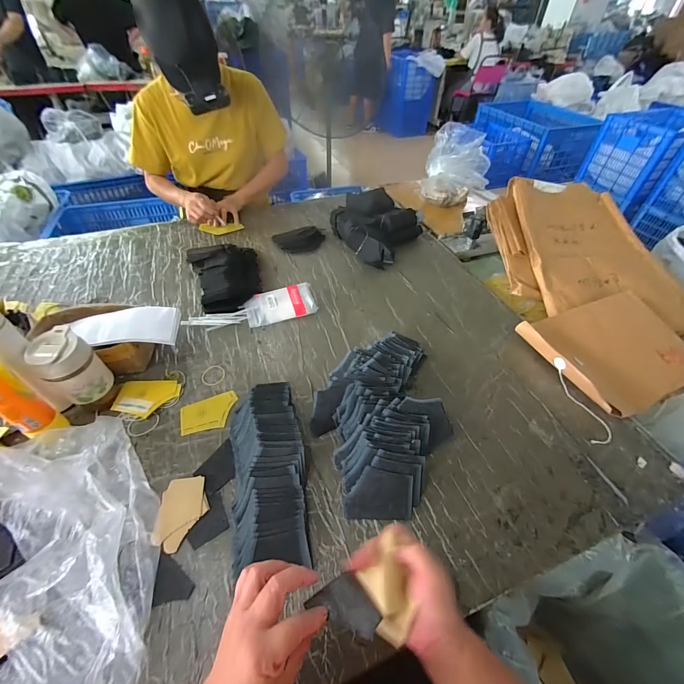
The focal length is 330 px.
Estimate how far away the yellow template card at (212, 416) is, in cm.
63.1
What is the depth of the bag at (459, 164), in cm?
117.4
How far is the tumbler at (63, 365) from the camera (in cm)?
58.5
